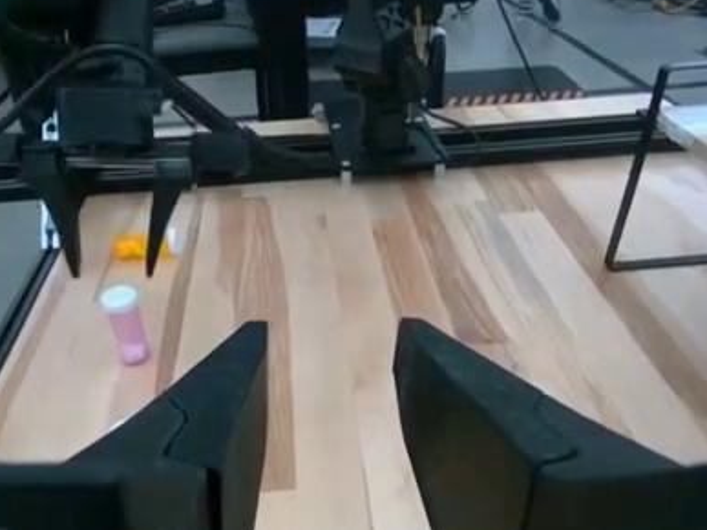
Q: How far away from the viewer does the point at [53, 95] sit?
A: 33.4cm from the camera.
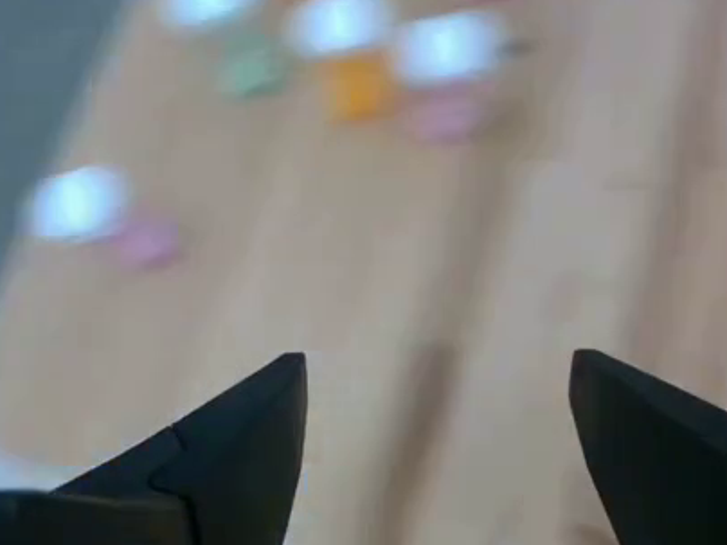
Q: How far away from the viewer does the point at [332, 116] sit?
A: 27.8cm from the camera.
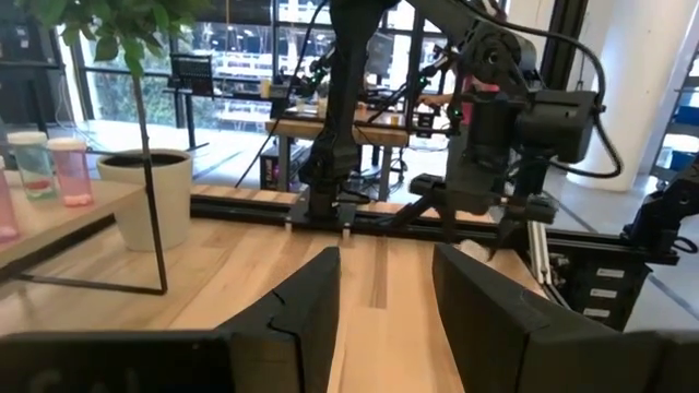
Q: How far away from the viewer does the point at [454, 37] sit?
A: 42.5cm from the camera.
